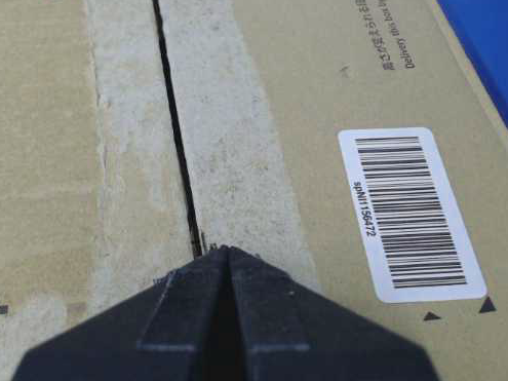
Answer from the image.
Range to the white barcode label located at (409, 215)? No need to be exact. Spell it out.
Seventeen centimetres.
I'm curious how long the white barcode label located at (409, 215) is. No need to be exact. Spell it out.
Five centimetres.
width of the white barcode label located at (409, 215)? No need to be exact. Spell it out.
Three centimetres.
